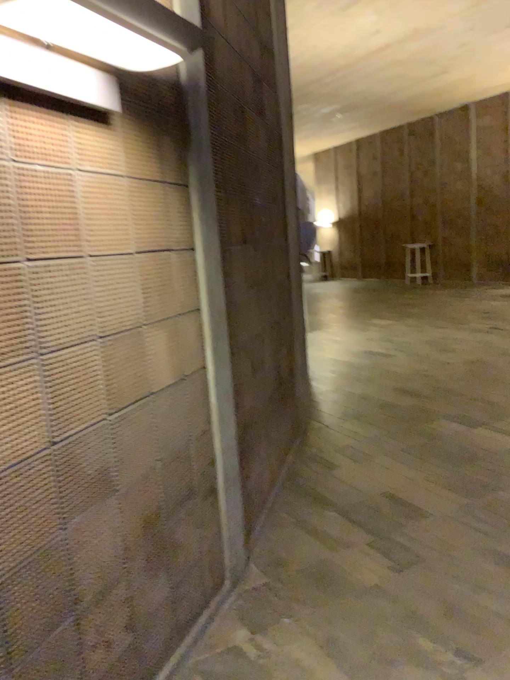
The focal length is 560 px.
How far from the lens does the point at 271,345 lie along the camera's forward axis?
3787 mm

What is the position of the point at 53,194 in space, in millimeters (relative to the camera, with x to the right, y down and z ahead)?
(-558, -385, 1569)

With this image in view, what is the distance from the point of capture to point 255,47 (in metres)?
3.57

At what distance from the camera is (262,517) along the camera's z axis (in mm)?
3170

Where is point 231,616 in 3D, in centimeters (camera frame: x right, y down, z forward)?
(-10, 119, 237)

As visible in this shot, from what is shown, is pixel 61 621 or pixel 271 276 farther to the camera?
pixel 271 276

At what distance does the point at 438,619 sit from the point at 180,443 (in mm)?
1254

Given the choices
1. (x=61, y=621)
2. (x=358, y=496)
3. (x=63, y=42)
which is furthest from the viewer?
(x=358, y=496)

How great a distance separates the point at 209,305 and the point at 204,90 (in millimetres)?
949

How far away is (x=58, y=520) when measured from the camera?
1585 mm

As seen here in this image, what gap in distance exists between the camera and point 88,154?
172cm

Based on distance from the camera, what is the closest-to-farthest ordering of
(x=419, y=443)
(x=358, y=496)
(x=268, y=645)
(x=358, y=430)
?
(x=268, y=645) → (x=358, y=496) → (x=419, y=443) → (x=358, y=430)

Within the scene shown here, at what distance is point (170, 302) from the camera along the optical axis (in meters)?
2.20

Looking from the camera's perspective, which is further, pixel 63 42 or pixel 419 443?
pixel 419 443

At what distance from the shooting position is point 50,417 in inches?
61.2

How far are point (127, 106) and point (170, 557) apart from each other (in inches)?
65.3

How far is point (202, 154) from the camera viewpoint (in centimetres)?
243

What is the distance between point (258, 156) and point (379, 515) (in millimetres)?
2244

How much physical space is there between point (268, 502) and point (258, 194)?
1.87 m

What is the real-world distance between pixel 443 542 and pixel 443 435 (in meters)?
1.50

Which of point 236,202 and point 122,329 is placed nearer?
point 122,329

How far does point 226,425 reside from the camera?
2.65 meters

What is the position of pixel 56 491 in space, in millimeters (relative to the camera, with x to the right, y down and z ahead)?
(-553, 443, 1575)
